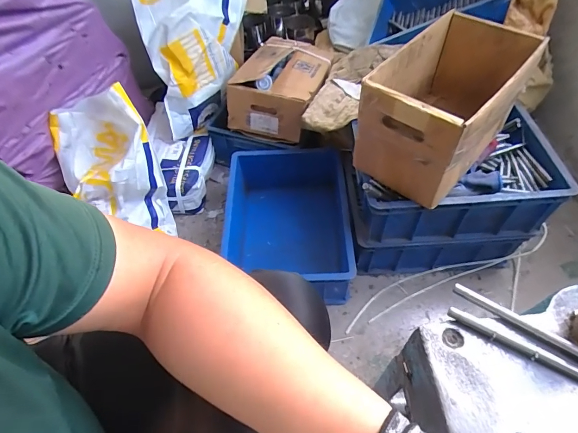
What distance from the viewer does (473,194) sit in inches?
28.31

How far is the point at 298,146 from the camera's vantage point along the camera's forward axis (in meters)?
0.992

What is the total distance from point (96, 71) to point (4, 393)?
0.935 m

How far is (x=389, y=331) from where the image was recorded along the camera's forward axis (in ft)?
2.691

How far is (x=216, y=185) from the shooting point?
1123mm

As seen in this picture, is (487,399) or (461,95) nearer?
(487,399)

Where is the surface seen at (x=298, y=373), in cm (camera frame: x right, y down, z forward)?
(0.7, 11.6, 27.1)

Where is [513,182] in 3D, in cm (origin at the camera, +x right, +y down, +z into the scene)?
(47.0, -7.0, 76.4)

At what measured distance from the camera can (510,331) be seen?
0.390 meters

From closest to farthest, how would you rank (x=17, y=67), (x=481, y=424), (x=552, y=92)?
(x=481, y=424), (x=17, y=67), (x=552, y=92)

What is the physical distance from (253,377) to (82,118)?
881mm

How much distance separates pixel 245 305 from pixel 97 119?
810 millimetres

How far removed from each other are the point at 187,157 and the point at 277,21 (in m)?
0.739

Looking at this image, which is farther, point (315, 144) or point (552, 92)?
point (552, 92)

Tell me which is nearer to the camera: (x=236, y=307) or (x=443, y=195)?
(x=236, y=307)

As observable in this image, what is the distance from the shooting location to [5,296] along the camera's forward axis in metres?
0.228

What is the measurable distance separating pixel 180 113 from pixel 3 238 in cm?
88.6

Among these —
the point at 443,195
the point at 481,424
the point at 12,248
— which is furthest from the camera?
the point at 443,195

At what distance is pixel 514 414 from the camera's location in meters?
0.349

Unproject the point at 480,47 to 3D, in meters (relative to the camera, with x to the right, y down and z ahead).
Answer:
(0.381, -0.336, 0.727)

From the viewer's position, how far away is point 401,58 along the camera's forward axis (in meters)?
0.660

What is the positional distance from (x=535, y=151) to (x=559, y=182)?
116 mm

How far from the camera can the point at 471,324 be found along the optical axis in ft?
1.299
